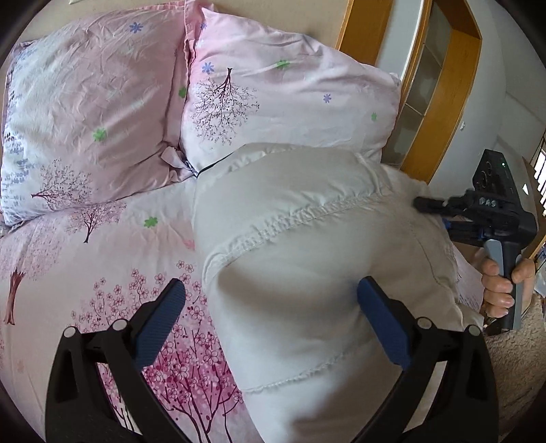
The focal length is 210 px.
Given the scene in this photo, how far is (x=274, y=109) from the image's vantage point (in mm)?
332

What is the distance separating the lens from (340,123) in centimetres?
37.2

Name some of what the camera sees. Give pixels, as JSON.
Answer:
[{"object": "bed", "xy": [85, 266]}]

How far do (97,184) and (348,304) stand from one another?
368 mm

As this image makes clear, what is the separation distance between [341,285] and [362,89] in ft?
1.392

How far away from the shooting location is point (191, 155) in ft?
1.160

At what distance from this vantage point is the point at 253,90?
309 millimetres

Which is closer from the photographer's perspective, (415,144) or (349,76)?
(349,76)

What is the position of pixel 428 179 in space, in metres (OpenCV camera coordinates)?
(1.209, -0.330, 1.246)

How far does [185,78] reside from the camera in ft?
0.971

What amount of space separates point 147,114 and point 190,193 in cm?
16.5

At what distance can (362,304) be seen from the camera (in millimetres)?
99

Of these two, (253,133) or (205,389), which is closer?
(205,389)

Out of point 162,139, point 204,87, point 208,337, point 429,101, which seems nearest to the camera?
point 208,337

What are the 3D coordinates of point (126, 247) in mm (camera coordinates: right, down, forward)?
(-199, 34, 238)

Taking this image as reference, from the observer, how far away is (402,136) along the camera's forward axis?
121.7 cm

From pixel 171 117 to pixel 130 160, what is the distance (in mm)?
111

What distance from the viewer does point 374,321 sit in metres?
0.084
